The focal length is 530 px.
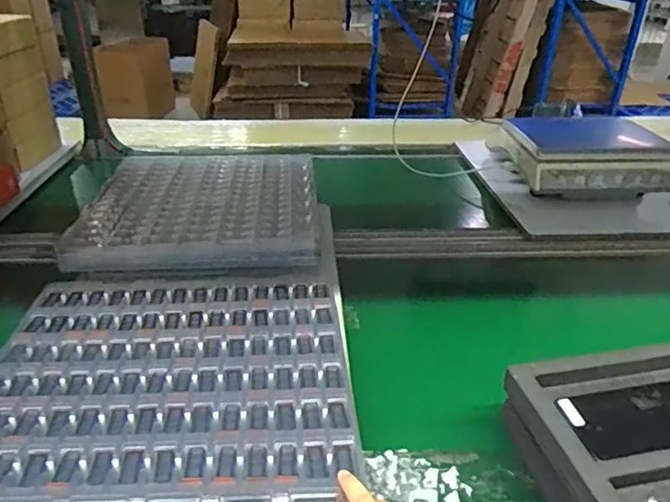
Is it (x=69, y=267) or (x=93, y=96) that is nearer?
(x=69, y=267)

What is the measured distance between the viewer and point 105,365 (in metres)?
0.604

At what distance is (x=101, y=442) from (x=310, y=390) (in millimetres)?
211

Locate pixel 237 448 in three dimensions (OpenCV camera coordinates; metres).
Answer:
(-0.093, 0.187, 0.504)

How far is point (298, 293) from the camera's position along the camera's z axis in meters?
0.741

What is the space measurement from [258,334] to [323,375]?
109 mm

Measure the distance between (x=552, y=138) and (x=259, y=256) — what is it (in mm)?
988

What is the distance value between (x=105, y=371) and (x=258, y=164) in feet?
1.863

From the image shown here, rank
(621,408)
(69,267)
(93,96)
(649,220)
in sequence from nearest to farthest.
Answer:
(621,408)
(69,267)
(649,220)
(93,96)

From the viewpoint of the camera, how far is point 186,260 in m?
0.805

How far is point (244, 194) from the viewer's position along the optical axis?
0.945 m

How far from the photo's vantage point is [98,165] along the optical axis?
135.9 centimetres

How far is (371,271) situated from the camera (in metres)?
1.523

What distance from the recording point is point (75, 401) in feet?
1.800

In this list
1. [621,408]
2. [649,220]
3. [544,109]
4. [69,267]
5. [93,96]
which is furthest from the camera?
[544,109]

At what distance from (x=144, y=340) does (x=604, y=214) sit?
0.930m

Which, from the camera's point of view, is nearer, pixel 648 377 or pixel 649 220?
pixel 648 377

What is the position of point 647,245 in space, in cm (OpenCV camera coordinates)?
(56.6, -1.0, 96.2)

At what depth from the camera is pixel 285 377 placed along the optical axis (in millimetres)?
597

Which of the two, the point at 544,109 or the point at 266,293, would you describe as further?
the point at 544,109

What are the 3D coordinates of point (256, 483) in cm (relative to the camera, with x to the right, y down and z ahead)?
(-6.9, 20.5, 46.9)

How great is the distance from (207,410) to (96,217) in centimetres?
45.7

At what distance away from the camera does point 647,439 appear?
47.0 centimetres
